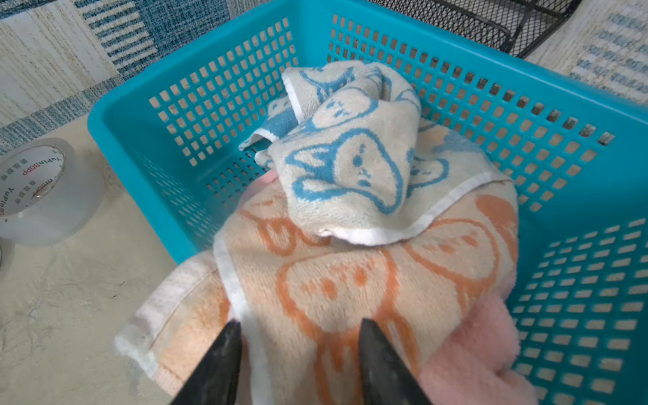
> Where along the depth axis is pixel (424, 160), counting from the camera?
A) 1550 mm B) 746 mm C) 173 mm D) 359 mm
C
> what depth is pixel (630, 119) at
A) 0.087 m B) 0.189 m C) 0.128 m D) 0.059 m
B
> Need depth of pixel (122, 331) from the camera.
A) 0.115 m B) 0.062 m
A
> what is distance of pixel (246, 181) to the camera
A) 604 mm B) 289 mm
B
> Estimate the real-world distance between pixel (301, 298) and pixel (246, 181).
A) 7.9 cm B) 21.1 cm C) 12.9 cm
B
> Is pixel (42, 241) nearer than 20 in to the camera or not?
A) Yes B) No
A
